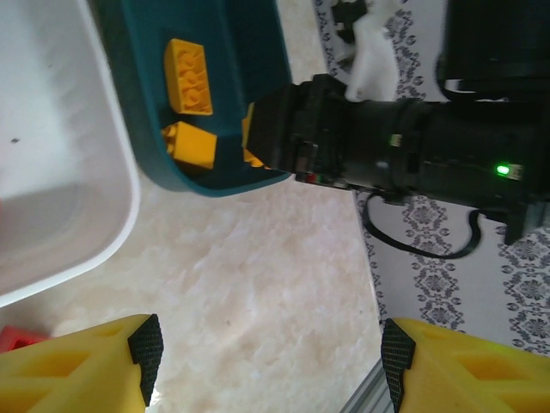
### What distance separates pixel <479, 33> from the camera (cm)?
roughly 15.0 cm

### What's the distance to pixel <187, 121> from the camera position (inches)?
roughly 12.6 in

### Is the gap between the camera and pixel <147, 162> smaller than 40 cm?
yep

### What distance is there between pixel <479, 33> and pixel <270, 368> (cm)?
roughly 35.5 cm

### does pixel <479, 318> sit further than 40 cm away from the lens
yep

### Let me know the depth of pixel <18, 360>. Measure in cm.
roughly 6.6 cm

